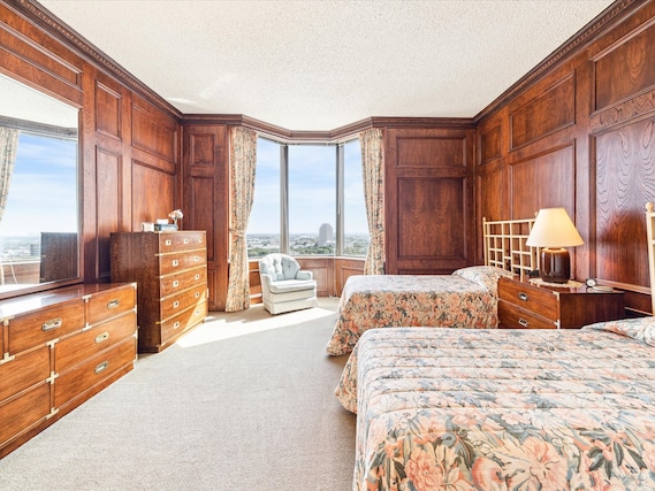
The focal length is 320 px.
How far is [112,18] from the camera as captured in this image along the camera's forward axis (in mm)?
2751

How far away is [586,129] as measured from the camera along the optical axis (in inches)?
107

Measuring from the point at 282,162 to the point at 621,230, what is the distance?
492 cm

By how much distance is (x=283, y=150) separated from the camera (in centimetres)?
592

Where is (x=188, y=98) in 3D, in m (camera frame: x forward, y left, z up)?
(4.37, 1.86, 1.98)

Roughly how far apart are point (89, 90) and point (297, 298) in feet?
11.4

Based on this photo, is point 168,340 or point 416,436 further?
point 168,340

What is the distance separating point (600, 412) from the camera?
100 cm

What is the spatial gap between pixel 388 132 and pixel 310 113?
1264 mm

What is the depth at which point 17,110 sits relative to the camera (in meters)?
2.52

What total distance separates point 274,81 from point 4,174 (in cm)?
262

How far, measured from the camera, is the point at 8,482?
5.66 feet

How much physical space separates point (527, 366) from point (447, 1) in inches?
104

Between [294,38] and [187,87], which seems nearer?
[294,38]

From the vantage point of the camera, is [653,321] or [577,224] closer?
[653,321]

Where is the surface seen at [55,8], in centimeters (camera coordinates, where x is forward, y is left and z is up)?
(265, 217, 190)

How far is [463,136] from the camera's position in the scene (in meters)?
4.95

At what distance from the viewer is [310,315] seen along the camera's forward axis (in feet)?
15.7

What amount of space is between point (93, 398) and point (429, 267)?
14.1ft

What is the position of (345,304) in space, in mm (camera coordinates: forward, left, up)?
(3279, -199, -611)

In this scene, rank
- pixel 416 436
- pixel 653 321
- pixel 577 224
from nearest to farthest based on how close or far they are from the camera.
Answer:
pixel 416 436 < pixel 653 321 < pixel 577 224

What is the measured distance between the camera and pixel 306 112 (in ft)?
15.6

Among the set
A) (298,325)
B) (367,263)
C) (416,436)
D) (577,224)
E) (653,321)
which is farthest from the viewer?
(367,263)
